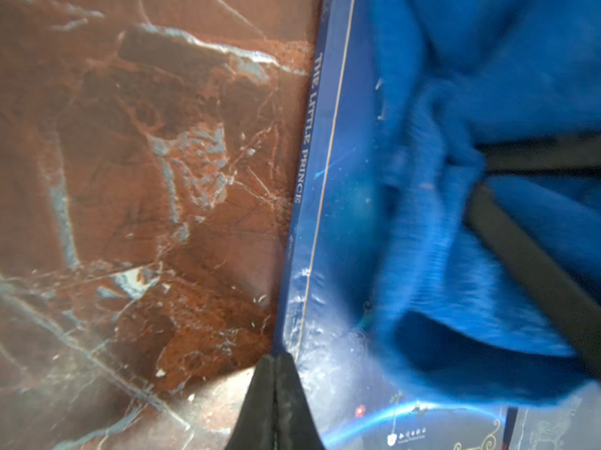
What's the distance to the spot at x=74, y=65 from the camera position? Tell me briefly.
About 6.4 cm.
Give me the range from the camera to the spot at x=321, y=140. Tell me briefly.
Estimated at 9.4 cm.
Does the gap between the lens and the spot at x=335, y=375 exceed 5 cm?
yes
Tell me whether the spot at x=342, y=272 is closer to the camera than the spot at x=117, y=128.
no
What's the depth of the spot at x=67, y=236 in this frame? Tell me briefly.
Approximately 6.8 cm.
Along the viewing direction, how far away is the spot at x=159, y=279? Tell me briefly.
Roughly 8.1 cm.
